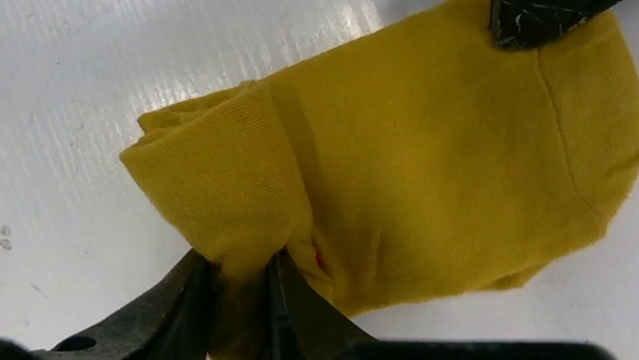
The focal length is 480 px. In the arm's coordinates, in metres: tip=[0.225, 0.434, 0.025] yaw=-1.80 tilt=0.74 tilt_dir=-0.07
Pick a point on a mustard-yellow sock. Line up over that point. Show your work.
Mustard-yellow sock: at (422, 163)
Where the gripper would land: (240, 254)
Gap right in the image ~ 0.054 m
Gap up in the image ~ 0.028 m
Image right, in the arm's axes = (cos(yaw), sin(yaw)) = (cos(-1.80), sin(-1.80)) = (-0.227, -0.974)
Image up, in the arm's axes = (-sin(yaw), cos(yaw)) = (0.974, -0.227)
Move = gap right * image right + gap up * image up = 0.054 * (-0.227, -0.974) + 0.028 * (0.974, -0.227) = (0.015, -0.059) m
New position = tip + move = (0.225, 0.434) + (0.015, -0.059) = (0.240, 0.375) m
Length of the move = sqrt(0.015**2 + (-0.059)**2) = 0.061 m
Lined up before the move (within 0.02 m)? 0.061 >= 0.02, so no
